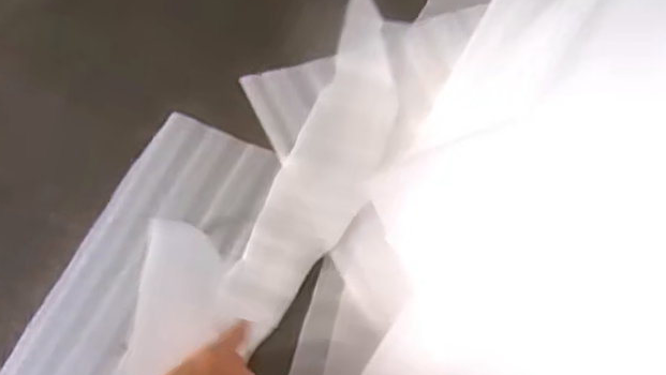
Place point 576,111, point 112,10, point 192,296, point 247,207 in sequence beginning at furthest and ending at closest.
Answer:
point 112,10 > point 247,207 > point 192,296 > point 576,111

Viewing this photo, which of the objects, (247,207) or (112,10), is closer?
(247,207)

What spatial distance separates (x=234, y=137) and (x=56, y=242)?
0.170 metres

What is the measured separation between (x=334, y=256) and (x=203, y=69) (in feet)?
0.680

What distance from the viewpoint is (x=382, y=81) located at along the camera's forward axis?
1.983 ft

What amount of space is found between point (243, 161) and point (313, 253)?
0.100m

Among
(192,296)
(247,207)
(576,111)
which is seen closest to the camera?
(576,111)

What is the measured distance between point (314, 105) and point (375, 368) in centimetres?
23.8

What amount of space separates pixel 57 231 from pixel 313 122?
230 millimetres

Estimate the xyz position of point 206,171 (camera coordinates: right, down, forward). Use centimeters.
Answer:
(-10.7, -1.3, 61.5)

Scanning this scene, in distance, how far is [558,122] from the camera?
464 millimetres

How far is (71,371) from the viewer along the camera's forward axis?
0.558 metres

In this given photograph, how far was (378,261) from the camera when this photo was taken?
56.6 centimetres

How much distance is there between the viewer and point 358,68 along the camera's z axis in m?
0.606

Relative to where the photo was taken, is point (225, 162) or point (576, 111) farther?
point (225, 162)

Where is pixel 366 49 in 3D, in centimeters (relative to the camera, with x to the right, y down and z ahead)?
(2.7, -11.3, 60.3)

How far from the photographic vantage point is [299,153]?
23.93 inches

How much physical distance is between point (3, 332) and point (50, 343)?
4.1cm

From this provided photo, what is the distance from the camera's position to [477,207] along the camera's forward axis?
0.473 metres

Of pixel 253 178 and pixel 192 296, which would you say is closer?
pixel 192 296

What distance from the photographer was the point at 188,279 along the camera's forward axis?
0.541 meters

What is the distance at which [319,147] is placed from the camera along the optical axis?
60.6 cm

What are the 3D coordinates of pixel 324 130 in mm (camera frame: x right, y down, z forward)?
(-7, -48, 608)
